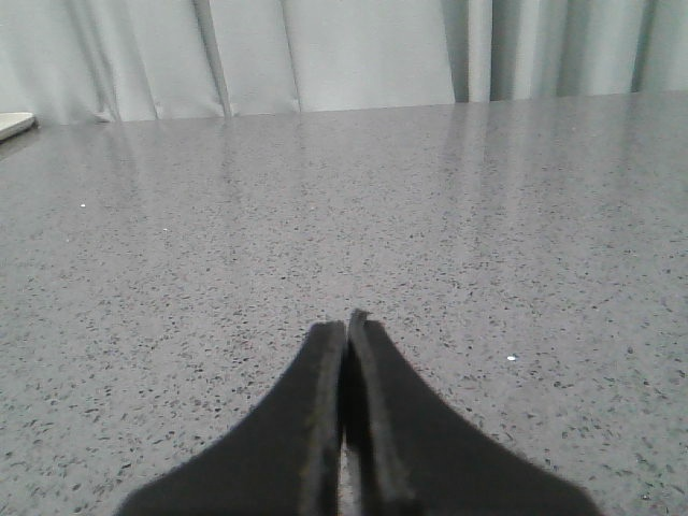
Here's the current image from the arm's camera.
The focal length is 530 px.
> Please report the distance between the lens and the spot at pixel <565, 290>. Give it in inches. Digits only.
10.6
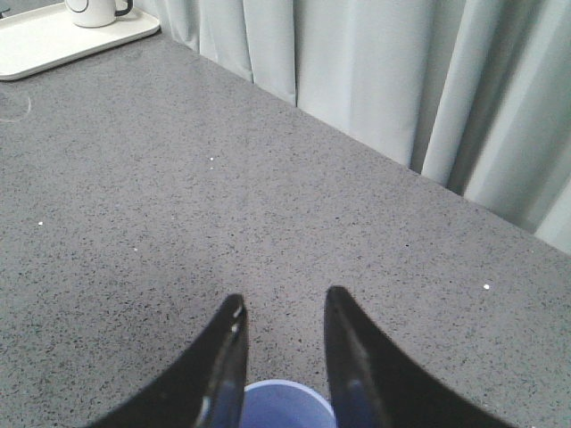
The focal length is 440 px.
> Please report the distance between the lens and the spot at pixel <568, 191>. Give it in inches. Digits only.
17.7
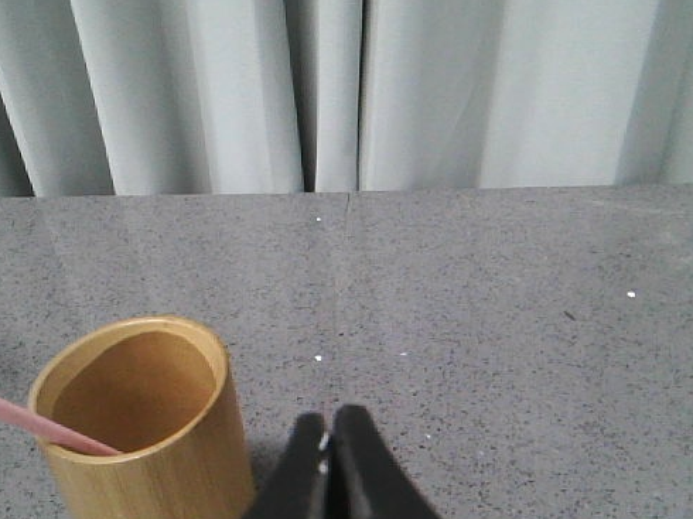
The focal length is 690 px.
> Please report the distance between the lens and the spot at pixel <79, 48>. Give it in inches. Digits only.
25.4
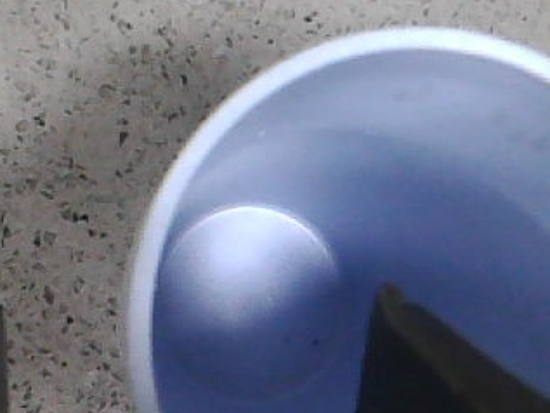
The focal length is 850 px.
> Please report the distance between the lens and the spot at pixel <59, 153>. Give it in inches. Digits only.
7.9
